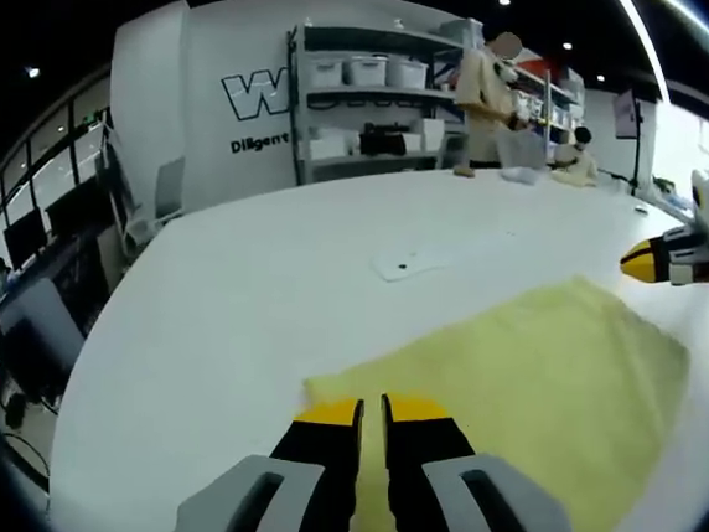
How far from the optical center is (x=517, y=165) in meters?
1.07

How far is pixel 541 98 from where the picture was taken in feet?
7.76

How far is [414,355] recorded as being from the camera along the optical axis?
0.637 feet

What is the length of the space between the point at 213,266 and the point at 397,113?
8.580 ft

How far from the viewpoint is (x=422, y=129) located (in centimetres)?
203.2

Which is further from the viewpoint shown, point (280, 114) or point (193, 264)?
point (280, 114)

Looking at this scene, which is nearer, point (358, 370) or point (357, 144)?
point (358, 370)

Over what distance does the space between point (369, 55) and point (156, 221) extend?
2.37m

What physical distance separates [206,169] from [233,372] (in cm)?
234.7

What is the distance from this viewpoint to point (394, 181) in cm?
75.8

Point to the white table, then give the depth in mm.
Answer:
(257, 315), 259 mm

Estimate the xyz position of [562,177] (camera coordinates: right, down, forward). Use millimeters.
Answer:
(968, -436, 907)

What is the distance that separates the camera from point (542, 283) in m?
0.26

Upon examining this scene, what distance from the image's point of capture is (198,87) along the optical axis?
1.59m

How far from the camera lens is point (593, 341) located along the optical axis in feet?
0.53

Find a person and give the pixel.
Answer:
(486, 92)

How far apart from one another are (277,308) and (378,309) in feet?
0.35

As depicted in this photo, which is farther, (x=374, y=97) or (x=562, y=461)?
(x=374, y=97)

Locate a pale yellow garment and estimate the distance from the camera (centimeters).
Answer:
(529, 365), 16.1 centimeters

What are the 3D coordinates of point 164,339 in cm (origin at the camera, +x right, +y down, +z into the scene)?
(-21.5, 7.8, 23.0)
